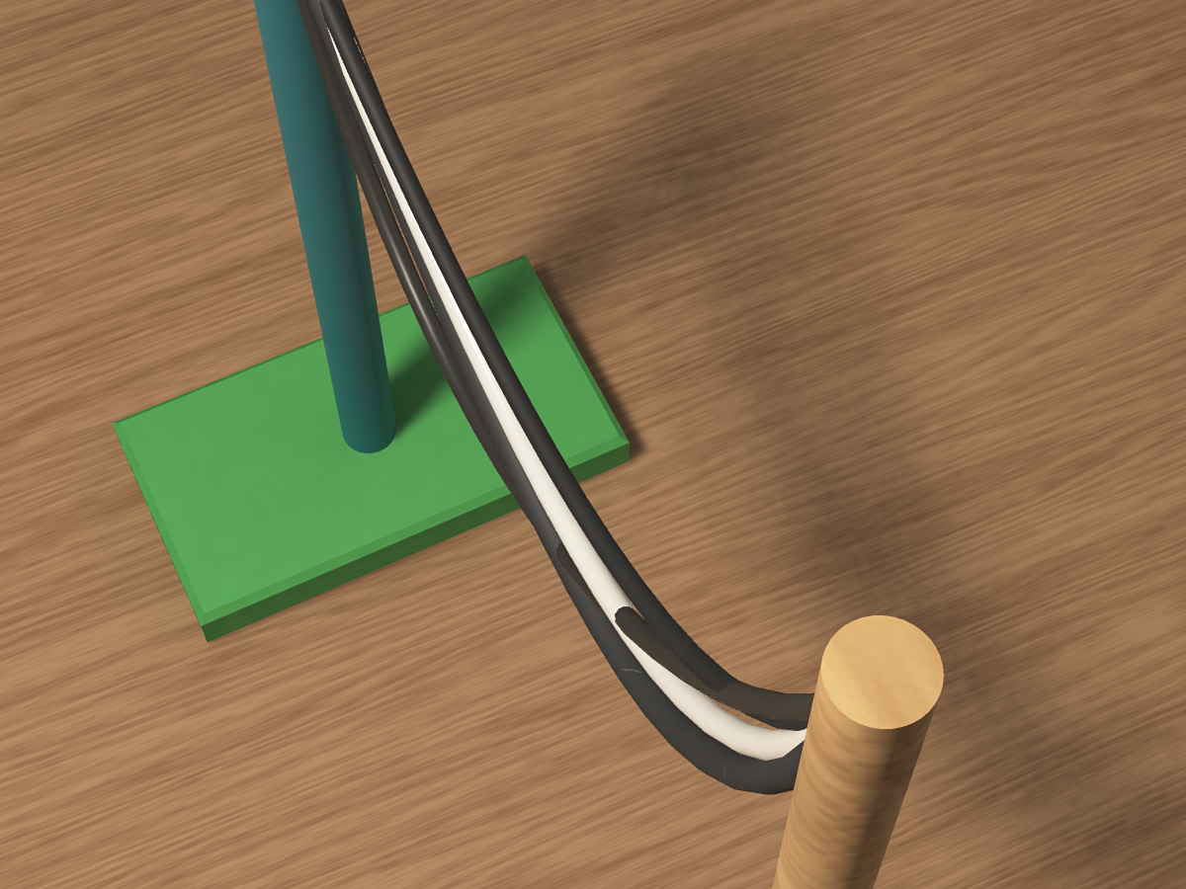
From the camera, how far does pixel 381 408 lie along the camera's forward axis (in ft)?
2.047

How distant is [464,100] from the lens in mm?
715

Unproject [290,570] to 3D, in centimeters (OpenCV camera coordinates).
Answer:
(-8.0, 3.3, 62.6)

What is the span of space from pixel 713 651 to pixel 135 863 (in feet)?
0.524

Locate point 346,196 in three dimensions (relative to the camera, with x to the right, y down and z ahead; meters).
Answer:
(-0.056, -0.056, 0.535)

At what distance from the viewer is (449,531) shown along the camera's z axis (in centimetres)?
64.1

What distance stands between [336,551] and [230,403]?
0.055m

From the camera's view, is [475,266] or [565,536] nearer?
[565,536]

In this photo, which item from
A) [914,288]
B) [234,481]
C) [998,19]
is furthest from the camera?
[998,19]

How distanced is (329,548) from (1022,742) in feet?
0.621

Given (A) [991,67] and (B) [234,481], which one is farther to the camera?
(A) [991,67]

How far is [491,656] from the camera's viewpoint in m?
0.631

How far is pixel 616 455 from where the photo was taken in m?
0.649

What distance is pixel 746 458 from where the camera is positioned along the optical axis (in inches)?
25.91

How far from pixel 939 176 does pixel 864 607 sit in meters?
0.143

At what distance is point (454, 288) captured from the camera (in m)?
0.431

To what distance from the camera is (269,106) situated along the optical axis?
0.714 metres

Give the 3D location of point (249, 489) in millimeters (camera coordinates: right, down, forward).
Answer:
(-92, 12, 637)

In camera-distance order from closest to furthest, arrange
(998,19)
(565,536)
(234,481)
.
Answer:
(565,536), (234,481), (998,19)

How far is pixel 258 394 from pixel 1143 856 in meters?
0.265

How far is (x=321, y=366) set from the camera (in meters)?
0.655

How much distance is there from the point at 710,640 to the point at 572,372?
8.4 centimetres
